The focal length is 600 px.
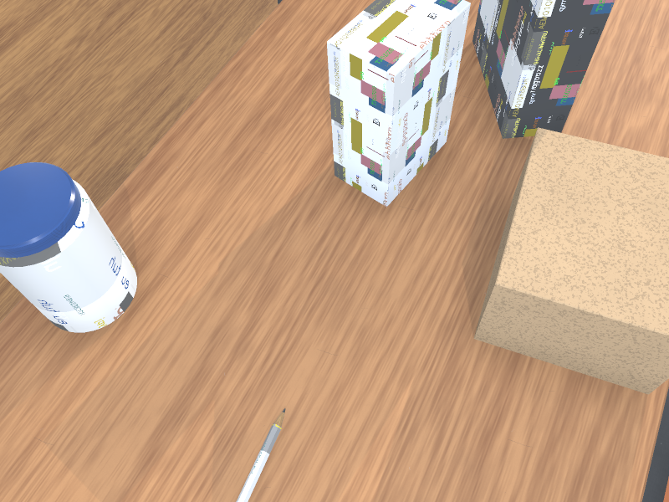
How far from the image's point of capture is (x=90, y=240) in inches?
17.56

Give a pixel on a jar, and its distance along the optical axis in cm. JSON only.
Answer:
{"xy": [61, 249], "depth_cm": 42.4}

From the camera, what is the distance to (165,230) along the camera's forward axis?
0.57m

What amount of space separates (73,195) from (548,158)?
0.36 m

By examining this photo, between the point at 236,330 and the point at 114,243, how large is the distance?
0.12 m

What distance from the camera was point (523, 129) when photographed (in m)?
0.61

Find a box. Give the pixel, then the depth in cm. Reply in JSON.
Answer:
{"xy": [393, 90], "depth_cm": 45.2}

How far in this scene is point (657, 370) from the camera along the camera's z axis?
436 millimetres

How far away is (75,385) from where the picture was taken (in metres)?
0.49

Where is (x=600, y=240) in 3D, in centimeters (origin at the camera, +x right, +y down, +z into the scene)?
(19.5, -0.8, 43.6)

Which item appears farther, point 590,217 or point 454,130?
point 454,130

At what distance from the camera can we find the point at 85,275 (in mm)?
457

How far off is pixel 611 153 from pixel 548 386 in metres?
0.19

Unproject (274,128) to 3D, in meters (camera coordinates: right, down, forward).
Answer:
(-0.064, -0.131, 0.639)

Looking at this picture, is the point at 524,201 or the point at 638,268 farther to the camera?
the point at 524,201

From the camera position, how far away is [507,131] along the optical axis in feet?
2.00

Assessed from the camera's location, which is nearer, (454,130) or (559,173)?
(559,173)

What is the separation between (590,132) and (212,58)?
62.7cm

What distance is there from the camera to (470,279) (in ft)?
1.75
